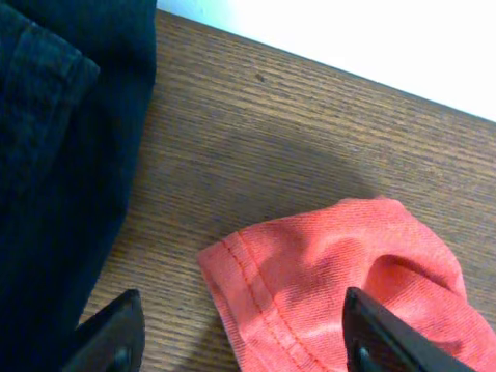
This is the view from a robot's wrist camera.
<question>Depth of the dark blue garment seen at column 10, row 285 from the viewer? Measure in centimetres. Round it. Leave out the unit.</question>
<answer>9</answer>
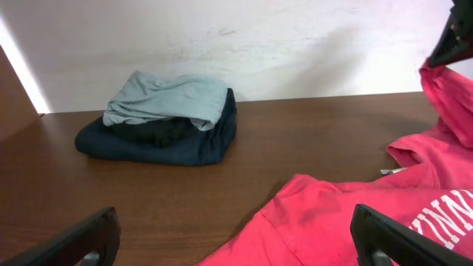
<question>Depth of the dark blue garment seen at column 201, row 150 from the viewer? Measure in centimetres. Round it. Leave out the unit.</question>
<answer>40</answer>
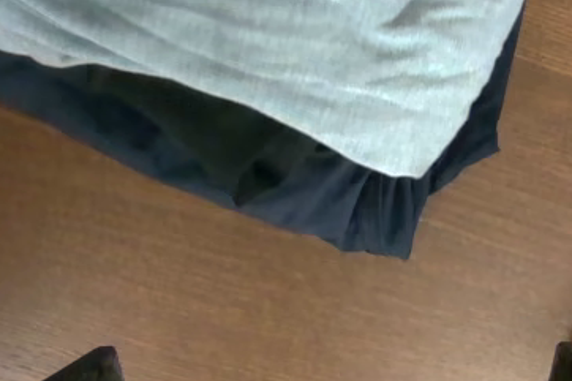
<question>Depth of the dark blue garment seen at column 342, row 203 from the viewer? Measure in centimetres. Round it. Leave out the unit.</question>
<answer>25</answer>
